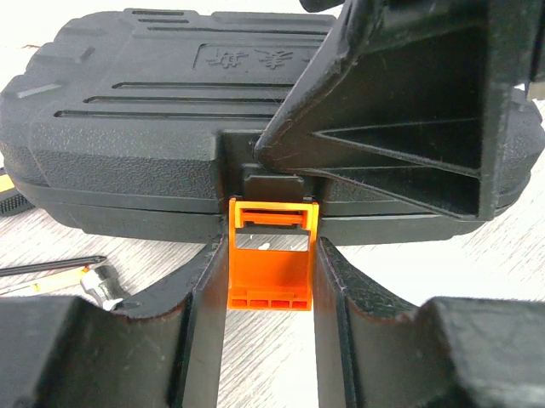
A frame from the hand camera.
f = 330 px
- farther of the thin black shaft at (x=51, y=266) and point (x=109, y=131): the thin black shaft at (x=51, y=266)
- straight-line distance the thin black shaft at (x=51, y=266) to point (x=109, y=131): 148 millimetres
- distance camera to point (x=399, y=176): 106 millimetres
